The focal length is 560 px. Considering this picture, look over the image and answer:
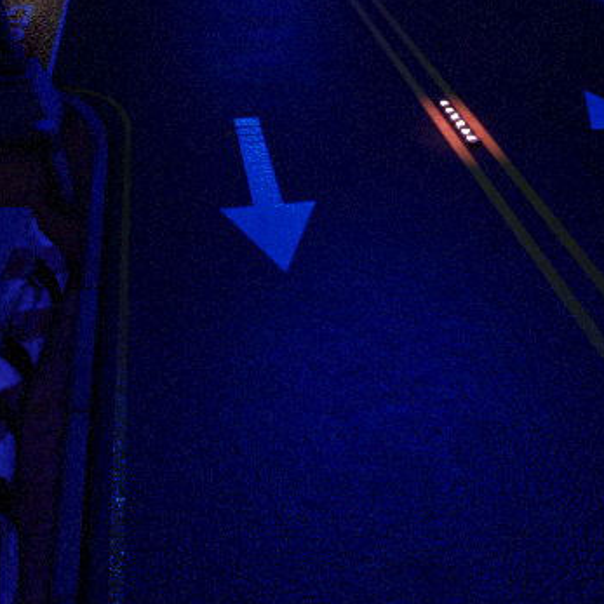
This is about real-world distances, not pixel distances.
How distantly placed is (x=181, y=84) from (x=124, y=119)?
1228mm

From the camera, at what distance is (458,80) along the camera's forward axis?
28.6 feet

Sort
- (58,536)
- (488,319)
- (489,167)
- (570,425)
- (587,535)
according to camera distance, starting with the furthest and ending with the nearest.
(489,167) > (488,319) > (570,425) > (587,535) > (58,536)

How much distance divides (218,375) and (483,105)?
6.02m

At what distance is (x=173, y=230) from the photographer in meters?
6.06

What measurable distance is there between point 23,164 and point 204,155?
7.11ft

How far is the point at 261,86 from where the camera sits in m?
8.16

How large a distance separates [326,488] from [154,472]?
1.31 metres

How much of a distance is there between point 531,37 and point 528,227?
18.4 ft

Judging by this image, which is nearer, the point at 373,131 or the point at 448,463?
the point at 448,463

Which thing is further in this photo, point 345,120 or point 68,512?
point 345,120

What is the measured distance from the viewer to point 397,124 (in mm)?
7765

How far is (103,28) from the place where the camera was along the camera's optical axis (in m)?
9.01

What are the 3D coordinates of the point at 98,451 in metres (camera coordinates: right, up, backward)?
(-1.59, -1.12, -4.51)

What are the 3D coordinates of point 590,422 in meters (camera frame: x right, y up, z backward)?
(2.42, -0.95, -5.08)

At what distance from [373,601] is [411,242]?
11.4 ft

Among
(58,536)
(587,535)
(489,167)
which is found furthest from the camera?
(489,167)

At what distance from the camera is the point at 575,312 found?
230 inches

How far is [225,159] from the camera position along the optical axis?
6.94 meters

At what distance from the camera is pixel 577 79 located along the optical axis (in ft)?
29.7

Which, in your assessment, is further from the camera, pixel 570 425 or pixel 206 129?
pixel 206 129

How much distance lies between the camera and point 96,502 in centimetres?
429

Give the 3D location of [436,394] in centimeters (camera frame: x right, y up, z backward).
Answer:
(114, -75, -511)
